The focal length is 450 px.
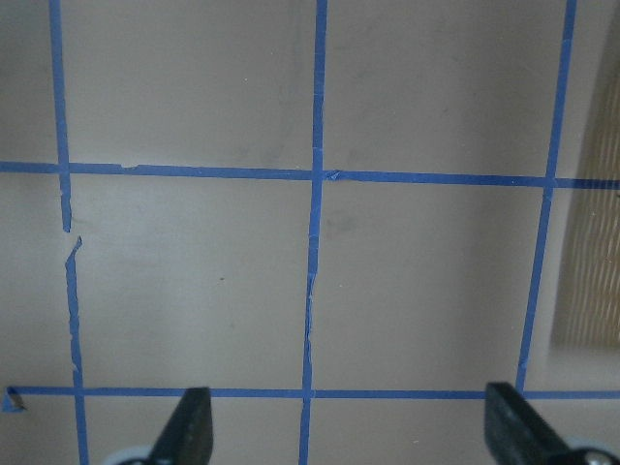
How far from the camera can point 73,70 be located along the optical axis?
1.370 feet

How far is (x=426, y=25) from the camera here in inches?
16.68

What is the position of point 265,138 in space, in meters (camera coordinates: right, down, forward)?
(-0.045, -0.092, 0.438)

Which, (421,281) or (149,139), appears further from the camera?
(421,281)

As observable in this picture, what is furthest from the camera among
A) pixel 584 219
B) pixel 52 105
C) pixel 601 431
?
pixel 601 431

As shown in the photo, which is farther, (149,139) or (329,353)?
(329,353)

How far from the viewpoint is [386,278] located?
1.555 feet

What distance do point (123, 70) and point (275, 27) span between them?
147 millimetres

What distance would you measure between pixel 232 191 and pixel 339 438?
0.302m

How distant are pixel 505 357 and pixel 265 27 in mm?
426

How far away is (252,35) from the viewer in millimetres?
418

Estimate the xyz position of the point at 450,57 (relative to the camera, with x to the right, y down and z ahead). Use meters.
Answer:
(0.133, -0.167, 0.431)

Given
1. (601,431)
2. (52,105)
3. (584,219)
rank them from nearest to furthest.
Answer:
(52,105), (584,219), (601,431)

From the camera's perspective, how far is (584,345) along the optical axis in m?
0.501

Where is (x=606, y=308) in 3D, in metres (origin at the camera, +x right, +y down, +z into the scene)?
(0.324, 0.083, 0.493)

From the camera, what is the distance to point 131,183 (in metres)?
0.441

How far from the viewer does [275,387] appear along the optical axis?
0.494m

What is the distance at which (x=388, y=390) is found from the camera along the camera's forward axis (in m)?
0.501

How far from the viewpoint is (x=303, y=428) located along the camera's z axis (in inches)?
19.93

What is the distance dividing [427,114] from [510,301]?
0.219 m

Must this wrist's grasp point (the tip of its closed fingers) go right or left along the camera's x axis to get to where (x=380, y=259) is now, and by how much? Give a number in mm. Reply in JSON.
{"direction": "right", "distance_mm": 59}

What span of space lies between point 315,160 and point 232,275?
0.145m

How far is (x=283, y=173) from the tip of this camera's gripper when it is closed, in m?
0.311

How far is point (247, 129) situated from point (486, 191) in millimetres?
248

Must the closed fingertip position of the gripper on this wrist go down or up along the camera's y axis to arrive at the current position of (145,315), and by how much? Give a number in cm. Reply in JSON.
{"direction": "down", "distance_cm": 2.9}

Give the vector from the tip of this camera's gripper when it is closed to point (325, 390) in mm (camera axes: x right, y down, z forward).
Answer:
(4, 117, 337)
